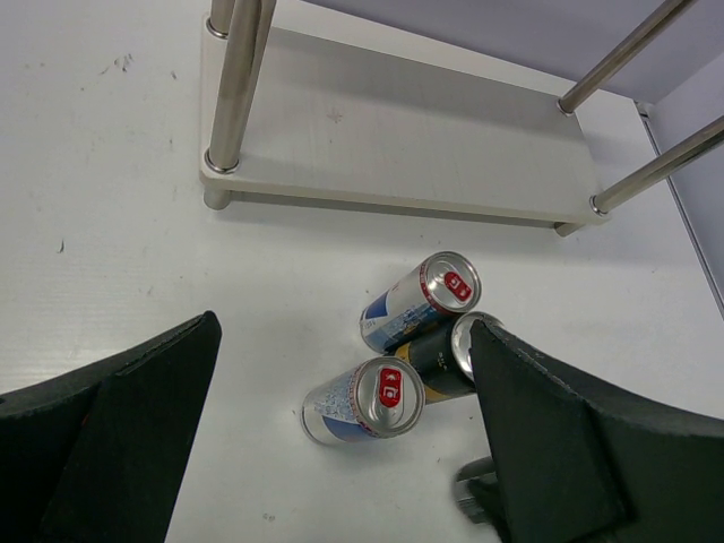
Q: Please report how much more distance separates the camera from point (617,121) than from point (421,431). Answer in centimetres. Just the number.
A: 35.6
Q: What's the z-distance of point (370,476) from the camera? Answer in centimetres. Just the number.
A: 39.5
Q: Can you tell if point (104,35) is more than 100 cm away from the camera? Answer yes or no.
A: No.
Q: I'd like the distance from the camera to point (519,61). Answer in centimetres. Just the number.
A: 73.1
Q: Let me know how far beyond point (108,460) point (105,199) sits along the viewing direction. Answer in centimetres. Just the number.
A: 31.1
